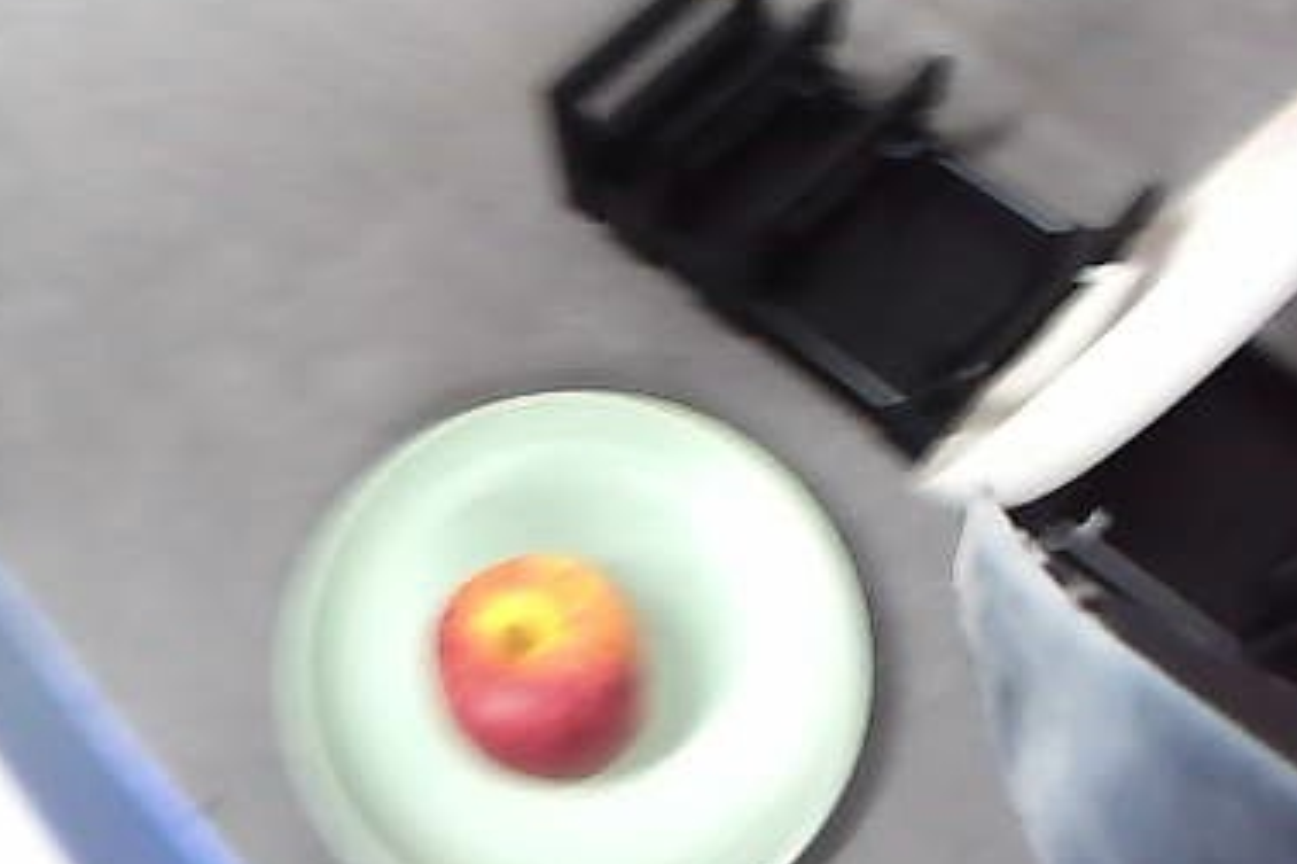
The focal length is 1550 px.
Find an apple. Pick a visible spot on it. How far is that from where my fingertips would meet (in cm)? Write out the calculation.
Where the fingertips would meet: pixel (442, 573), depth ≈ 13.4 cm
Apple: pixel (534, 638), depth ≈ 50.9 cm
Forward = object depth − fingertip depth = 50.9 − 13.4 = 37.5 cm
Right of the fingertips ≈ 3.0 cm
Down from the fingertips ≈ 9.4 cm
Distance = √(forward² + right² + down²) = √(37.5² + 3.0² + 9.4²) = 38.8 cm
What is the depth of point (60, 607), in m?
0.610
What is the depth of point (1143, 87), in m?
0.657
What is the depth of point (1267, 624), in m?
0.511
